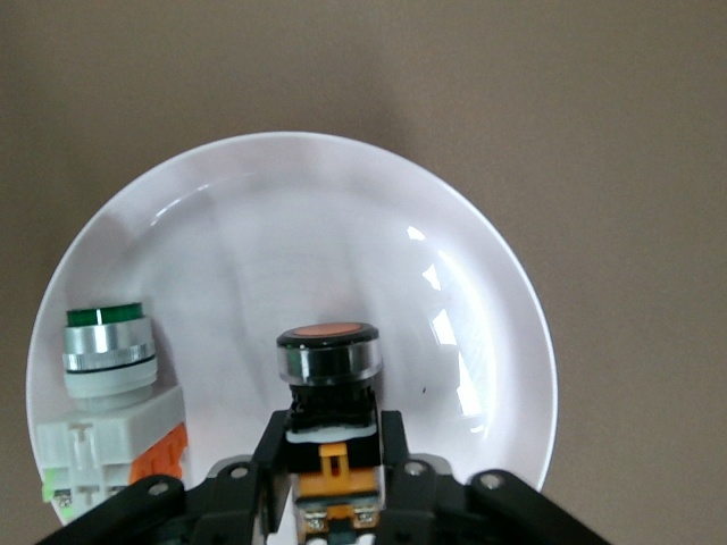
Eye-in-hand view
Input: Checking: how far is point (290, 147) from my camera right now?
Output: 15.0 centimeters.
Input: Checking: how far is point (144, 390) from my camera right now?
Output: 15.3 centimeters.
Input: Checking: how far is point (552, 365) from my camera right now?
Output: 14.8 centimeters.
